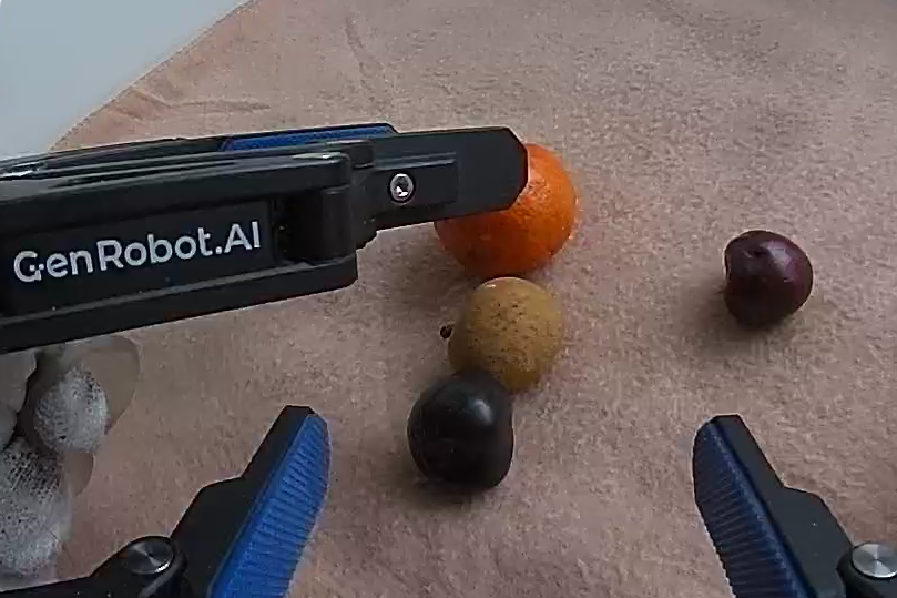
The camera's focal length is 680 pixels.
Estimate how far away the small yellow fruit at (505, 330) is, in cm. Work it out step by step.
Real size ≈ 2.5 cm
Opposite edges: (460, 315), (559, 349)
Apparent size = √((559 - 460)² + (349 - 315)²) = 105 px
Distance = focal length · real size / apparent size = 680 · 2.5 / 105 = 16.2 cm
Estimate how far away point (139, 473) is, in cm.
17.0
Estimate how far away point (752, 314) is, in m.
0.163
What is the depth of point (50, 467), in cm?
10.9
